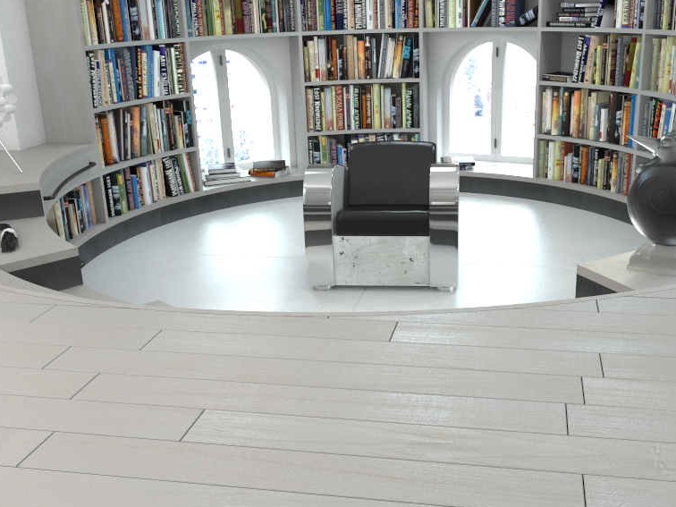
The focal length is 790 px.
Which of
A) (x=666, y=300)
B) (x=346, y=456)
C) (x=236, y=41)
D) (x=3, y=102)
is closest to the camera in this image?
(x=346, y=456)

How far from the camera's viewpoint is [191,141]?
5.88m

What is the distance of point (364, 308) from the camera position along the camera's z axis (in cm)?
407

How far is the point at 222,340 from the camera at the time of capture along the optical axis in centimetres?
206

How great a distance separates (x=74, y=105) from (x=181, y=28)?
3.48 ft

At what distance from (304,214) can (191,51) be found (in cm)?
248

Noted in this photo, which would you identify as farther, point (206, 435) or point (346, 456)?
point (206, 435)

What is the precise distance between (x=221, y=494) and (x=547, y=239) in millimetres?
4015

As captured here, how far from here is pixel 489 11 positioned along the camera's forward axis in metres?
6.00

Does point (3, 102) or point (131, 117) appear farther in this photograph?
point (131, 117)

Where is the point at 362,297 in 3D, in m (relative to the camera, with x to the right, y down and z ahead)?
(0.13, 0.23, 4.23)

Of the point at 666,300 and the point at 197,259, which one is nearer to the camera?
the point at 666,300

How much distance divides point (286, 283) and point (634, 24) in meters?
2.83

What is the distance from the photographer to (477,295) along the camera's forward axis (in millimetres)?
4175

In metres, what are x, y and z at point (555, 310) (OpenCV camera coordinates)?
(0.60, 0.16, 2.14)

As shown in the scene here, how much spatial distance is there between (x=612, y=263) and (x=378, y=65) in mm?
3781

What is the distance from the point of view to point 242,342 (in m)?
2.04

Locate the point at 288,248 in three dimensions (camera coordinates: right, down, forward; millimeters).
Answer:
(-317, -34, 5123)

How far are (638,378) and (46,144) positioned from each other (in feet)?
14.0

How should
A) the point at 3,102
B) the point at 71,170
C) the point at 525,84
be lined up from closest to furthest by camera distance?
the point at 3,102 → the point at 71,170 → the point at 525,84

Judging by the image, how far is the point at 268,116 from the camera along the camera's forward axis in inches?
620

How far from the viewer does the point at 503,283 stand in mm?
4339

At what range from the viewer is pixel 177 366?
1923mm
